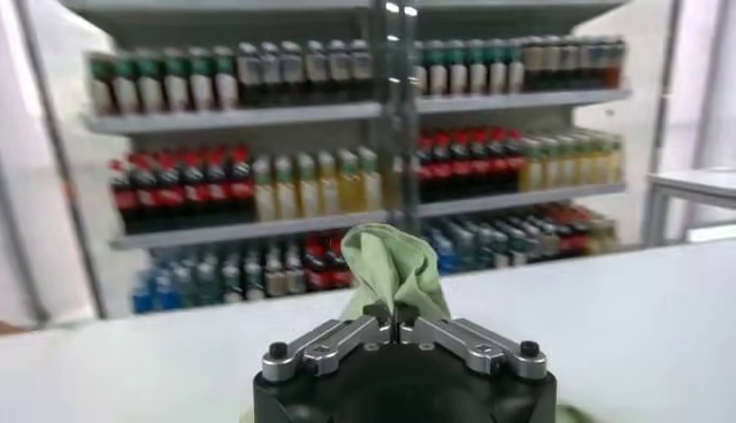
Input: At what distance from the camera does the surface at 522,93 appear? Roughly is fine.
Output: Estimated at 1.4 meters.
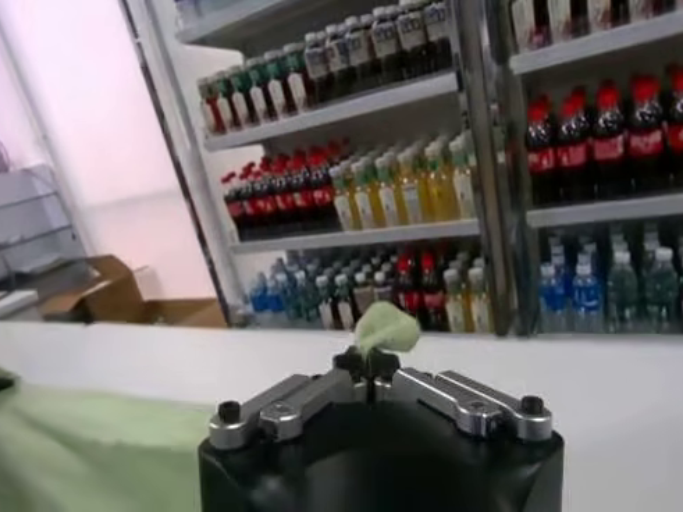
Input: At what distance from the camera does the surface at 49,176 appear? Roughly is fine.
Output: Estimated at 3.0 meters.
